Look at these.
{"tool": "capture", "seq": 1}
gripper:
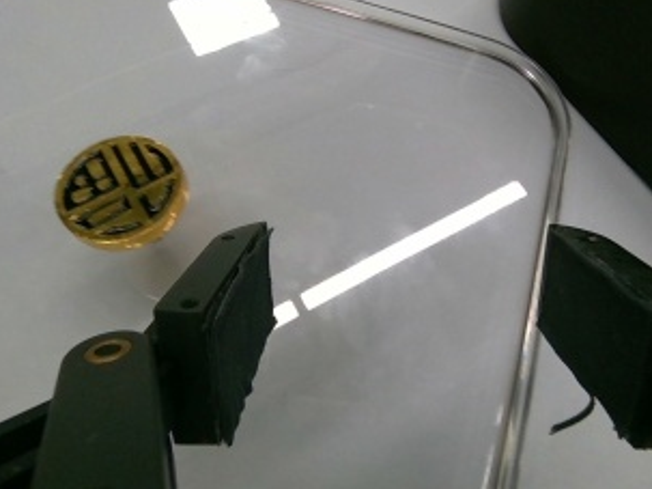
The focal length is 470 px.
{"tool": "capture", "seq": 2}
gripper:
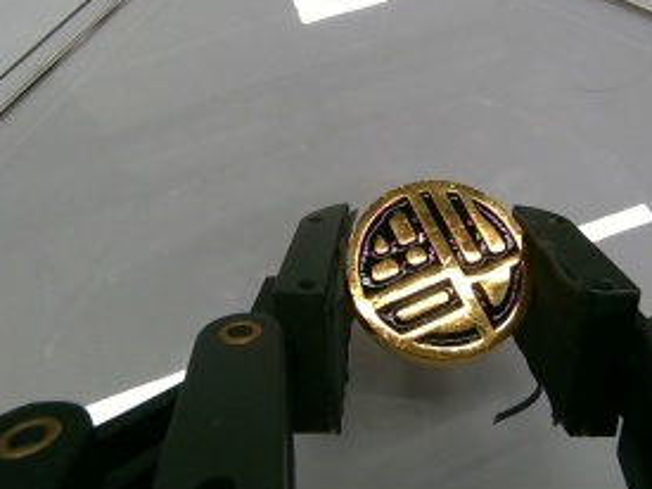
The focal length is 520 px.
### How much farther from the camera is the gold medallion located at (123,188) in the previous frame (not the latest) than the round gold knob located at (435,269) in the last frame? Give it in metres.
0.046m

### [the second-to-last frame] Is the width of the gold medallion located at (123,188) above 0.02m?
yes

